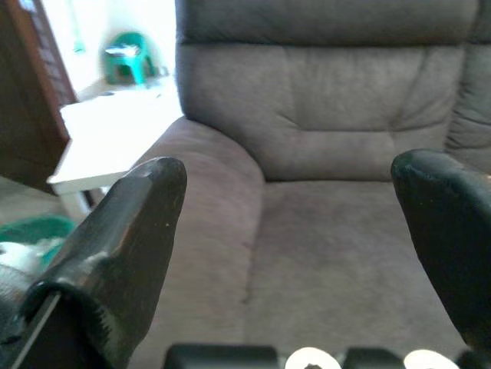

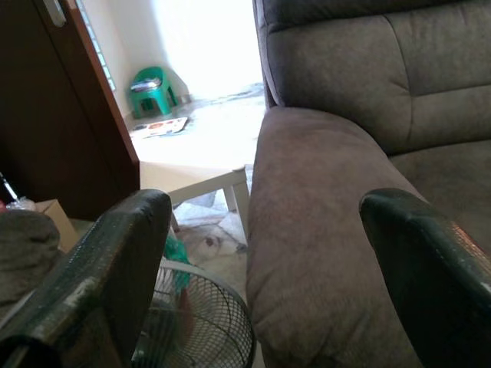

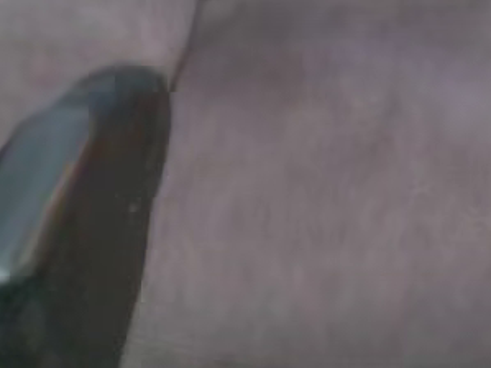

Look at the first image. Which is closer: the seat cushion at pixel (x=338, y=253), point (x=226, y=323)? point (x=226, y=323)
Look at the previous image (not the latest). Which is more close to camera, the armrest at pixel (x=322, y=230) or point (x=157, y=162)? armrest at pixel (x=322, y=230)
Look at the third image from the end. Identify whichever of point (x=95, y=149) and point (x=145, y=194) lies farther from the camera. point (x=95, y=149)
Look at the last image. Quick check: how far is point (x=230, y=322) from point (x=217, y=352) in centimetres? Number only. 2.3
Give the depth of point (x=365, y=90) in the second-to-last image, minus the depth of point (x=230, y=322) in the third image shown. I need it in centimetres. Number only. 20.5
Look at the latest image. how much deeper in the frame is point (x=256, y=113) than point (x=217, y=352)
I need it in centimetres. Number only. 9.4
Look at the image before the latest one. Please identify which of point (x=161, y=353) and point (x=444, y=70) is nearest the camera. point (x=161, y=353)
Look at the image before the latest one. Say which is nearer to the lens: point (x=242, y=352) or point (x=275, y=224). point (x=275, y=224)
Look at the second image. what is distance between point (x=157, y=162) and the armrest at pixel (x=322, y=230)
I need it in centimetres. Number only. 91.7
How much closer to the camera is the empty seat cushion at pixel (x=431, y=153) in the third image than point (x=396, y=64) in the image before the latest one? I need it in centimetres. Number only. 17.1
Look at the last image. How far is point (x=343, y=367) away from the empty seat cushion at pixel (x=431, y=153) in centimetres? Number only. 17.7
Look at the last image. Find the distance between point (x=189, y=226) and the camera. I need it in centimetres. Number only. 52.5
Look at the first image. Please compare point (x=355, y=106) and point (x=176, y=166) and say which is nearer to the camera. point (x=176, y=166)
